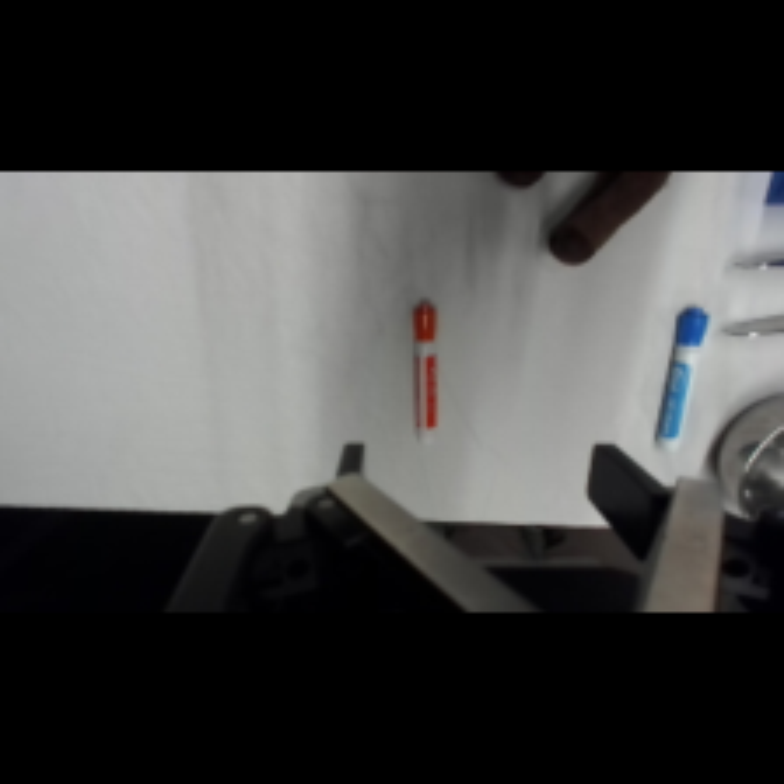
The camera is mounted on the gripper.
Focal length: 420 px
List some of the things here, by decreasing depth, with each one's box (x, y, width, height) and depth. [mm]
- silver metal utensil: [724, 315, 60, 25], 345 mm
- red marker: [413, 301, 25, 143], 341 mm
- blue object: [676, 308, 34, 38], 338 mm
- blue marker: [658, 308, 52, 144], 336 mm
- dark brown cylinder: [550, 172, 122, 94], 275 mm

